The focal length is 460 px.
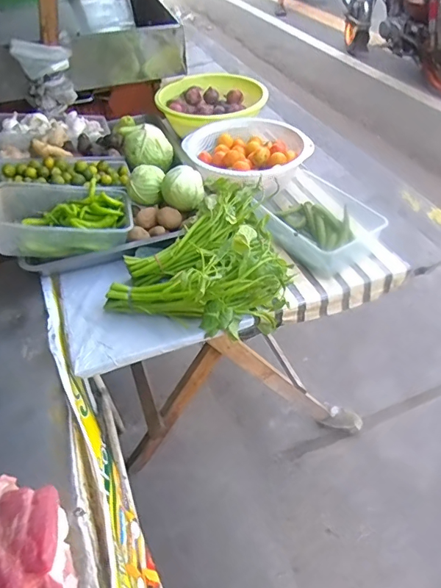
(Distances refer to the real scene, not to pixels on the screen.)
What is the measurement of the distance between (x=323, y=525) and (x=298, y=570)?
0.451ft

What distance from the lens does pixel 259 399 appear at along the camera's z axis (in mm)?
1562

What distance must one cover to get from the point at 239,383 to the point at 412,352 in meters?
0.62

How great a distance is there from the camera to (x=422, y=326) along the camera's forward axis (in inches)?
65.68

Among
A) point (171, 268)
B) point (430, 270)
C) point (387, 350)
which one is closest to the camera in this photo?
point (171, 268)

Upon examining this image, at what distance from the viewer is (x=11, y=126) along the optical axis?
3.717 feet

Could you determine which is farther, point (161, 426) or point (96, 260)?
point (161, 426)

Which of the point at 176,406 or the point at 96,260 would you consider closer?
the point at 96,260

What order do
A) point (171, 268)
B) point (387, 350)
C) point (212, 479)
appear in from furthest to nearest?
1. point (387, 350)
2. point (212, 479)
3. point (171, 268)

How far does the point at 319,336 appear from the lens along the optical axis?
1.70 m

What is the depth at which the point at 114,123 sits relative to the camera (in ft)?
3.94

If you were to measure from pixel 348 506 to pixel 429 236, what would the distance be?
129.9 centimetres

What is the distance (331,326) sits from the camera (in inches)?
67.22

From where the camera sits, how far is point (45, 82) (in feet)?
3.77

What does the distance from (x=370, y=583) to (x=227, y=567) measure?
0.35 metres

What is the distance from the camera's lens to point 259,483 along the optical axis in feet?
4.41

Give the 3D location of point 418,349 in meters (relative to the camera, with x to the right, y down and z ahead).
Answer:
(0.704, 0.197, 1.635)

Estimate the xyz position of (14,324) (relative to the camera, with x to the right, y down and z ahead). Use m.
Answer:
(-0.362, 0.053, 0.807)

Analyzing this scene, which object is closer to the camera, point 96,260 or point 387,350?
point 96,260

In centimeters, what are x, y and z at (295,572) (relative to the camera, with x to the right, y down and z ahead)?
(18.9, 70.8, 116.8)

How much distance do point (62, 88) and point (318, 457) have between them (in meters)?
1.26

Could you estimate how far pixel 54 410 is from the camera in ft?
2.22

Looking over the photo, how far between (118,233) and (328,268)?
0.40 meters
